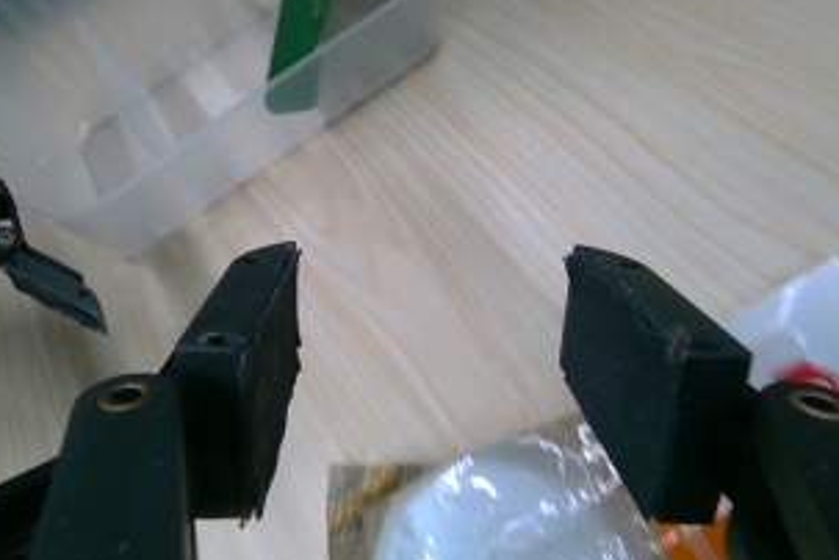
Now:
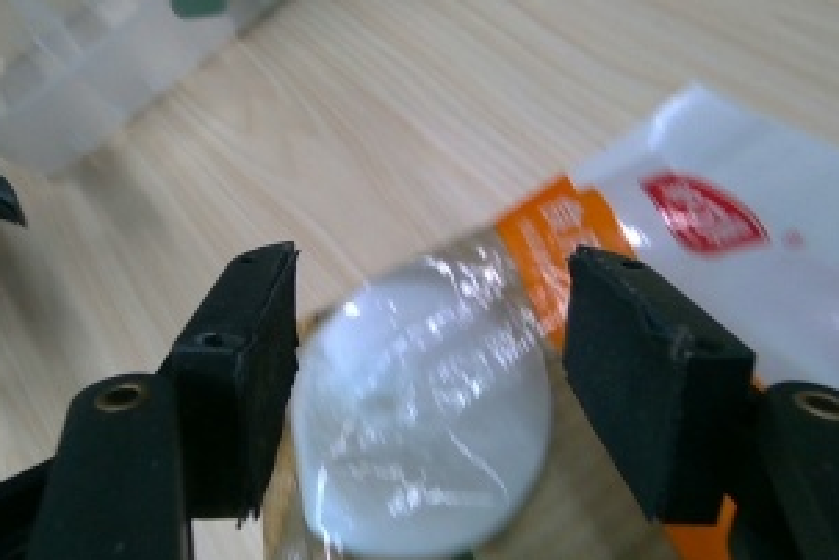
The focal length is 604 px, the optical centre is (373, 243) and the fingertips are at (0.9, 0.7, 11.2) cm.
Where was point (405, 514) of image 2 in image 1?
out of view
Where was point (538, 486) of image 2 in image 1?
out of view
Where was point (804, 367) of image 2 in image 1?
out of view
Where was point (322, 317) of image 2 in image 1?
[409, 479]
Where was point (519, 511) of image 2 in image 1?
out of view
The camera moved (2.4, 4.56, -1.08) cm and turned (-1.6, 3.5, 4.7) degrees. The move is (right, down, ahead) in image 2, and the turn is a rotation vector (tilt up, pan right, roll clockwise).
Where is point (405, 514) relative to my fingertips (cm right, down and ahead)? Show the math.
Match in image 1: out of view, so can't triangulate
Depth by eye ≈ 15.8 cm
Right of the camera = (x - centre x) × depth / focal length = (405 - 373) × 15.8 / 604 = 0.8 cm
Down from the camera = (y - centre y) × depth / focal length = (514 - 243) × 15.8 / 604 = 7.1 cm
Offset = (right, down, depth) - fingertips = (0.8, 7.1, 15.8) - (0.9, 0.7, 11.2) = (-0.1, 6.4, 4.6) cm
Between the fingers? no
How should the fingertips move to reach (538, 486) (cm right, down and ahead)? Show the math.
Match in image 1: out of view, so can't triangulate
Depth by eye ≈ 15.6 cm
Right of the camera = (x - centre x) × depth / focal length = (538 - 373) × 15.6 / 604 = 4.3 cm
Down from the camera = (y - centre y) × depth / focal length = (486 - 243) × 15.6 / 604 = 6.3 cm
Offset = (right, down, depth) - fingertips = (4.3, 6.3, 15.6) - (0.9, 0.7, 11.2) = (3.4, 5.6, 4.4) cm
Between the fingers? no
